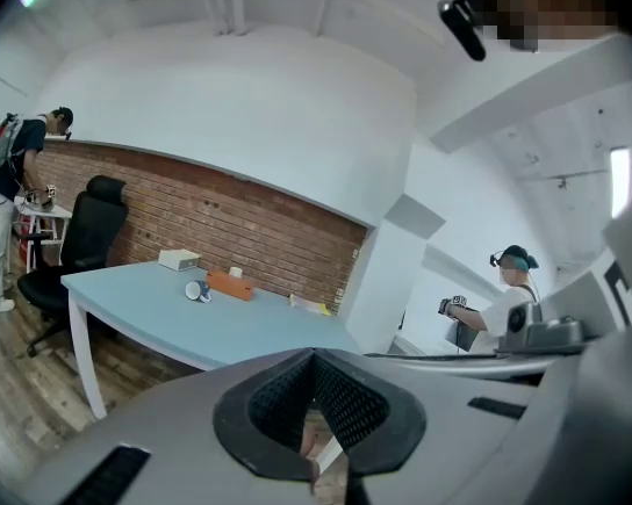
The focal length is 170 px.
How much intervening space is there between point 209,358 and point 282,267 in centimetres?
82.2

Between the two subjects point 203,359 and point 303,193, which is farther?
point 303,193

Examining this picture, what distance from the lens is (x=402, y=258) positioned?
3.634 ft

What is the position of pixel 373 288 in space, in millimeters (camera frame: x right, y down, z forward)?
(366, 225, 1070)

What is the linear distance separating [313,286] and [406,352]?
0.782m

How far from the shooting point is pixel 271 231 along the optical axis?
3.706 ft

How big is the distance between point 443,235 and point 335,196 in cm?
90.8

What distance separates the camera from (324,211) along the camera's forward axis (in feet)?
3.931

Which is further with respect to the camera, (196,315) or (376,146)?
(376,146)

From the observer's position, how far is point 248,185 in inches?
42.91

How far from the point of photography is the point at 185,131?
2.833 ft

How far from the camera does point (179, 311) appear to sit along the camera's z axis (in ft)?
1.537

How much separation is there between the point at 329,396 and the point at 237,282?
0.830 meters

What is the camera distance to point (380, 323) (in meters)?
1.081

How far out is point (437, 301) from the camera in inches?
55.92

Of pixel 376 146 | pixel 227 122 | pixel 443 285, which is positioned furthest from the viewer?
pixel 443 285

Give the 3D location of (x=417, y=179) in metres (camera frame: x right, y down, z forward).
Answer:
(0.616, -0.450, 0.956)
